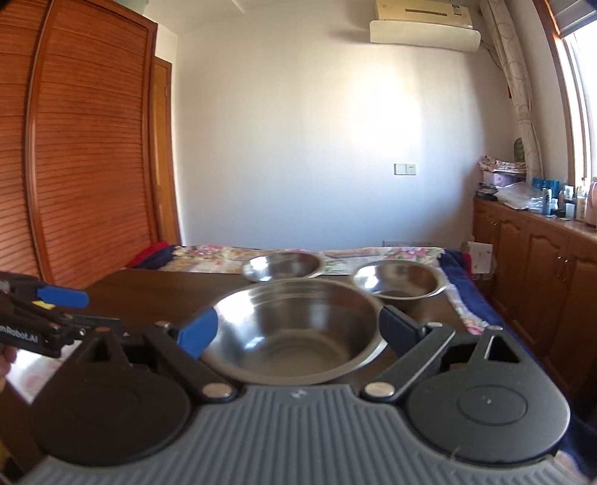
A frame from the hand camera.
<question>Estimate the distance that separates the point at 359,172 and the point at 286,166. Report lengths in metres. Round it.</question>
<answer>0.6m.</answer>
<question>What's the straight distance from the point at 193,210 over to the point at 447,52? Report lengths in metres. Round it.</question>
<answer>2.5m.</answer>
<question>What's the range from the camera to the point at 447,52? Report lengths in metres. Round it.</question>
<answer>1.6m.</answer>
<question>I wonder if the point at 193,210 is further away from the camera than the point at 450,102. (yes/no)</question>
<answer>Yes.</answer>
<question>Determine whether the point at 290,199 is positioned at a distance of less than 0.9m from the camera. (yes/no)</question>
<answer>No.</answer>
